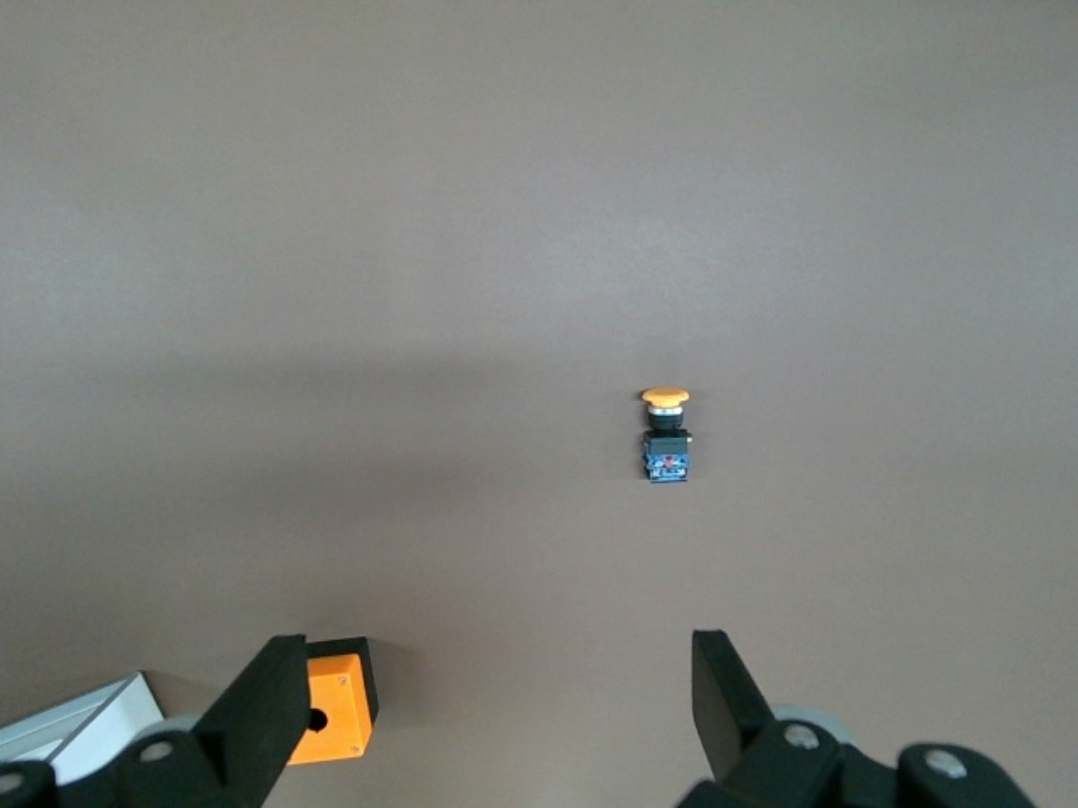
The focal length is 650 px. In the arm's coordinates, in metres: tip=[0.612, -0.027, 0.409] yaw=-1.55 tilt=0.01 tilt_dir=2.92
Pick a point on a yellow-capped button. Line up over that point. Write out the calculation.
Yellow-capped button: at (661, 396)
Where the gripper would land: (527, 415)
Offset right in the image ≈ 0.112 m
Offset up in the image ≈ 0.018 m
Image right, in the arm's axes = (cos(yaw), sin(yaw)) = (cos(-1.55), sin(-1.55)) = (0.021, -1.000)
Image up, in the arm's axes = (-sin(yaw), cos(yaw)) = (1.000, 0.021)
Move = offset right × image right + offset up × image up = 0.112 × (0.021, -1.000) + 0.018 × (1.000, 0.021) = (0.020, -0.112) m
Target = tip + move = (0.612, -0.027) + (0.020, -0.112) = (0.632, -0.139) m
Length of the move = √(0.020² + (-0.112)²) = 0.114 m
Lined up already (within 0.02 m)? 0.114 ≥ 0.02, so no
